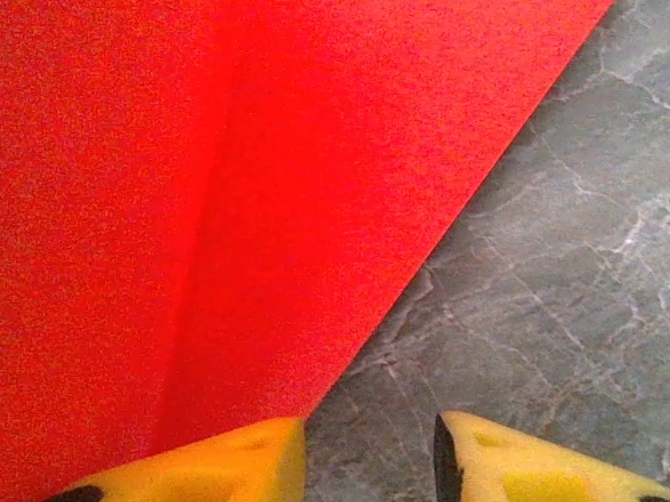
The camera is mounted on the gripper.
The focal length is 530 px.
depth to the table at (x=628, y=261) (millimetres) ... 104
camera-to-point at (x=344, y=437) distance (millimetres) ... 123
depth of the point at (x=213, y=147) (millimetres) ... 132
